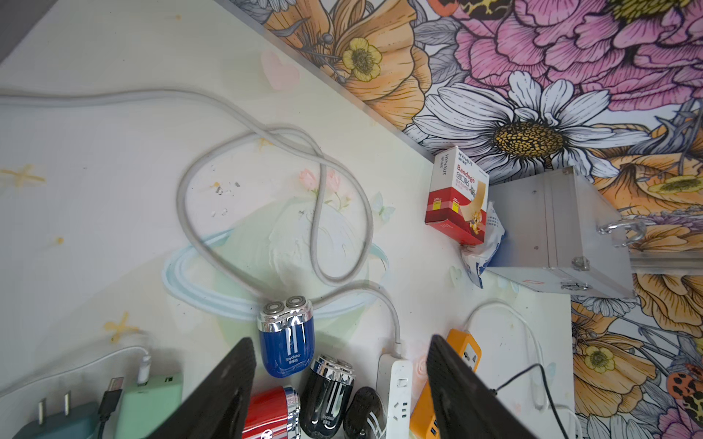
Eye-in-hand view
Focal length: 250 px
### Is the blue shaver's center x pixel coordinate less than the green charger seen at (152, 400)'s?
No

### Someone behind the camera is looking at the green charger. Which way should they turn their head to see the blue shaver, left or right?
Right

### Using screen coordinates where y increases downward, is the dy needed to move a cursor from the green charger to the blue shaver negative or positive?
Negative

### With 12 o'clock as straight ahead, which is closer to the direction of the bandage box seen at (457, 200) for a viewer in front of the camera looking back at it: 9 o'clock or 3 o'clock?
9 o'clock

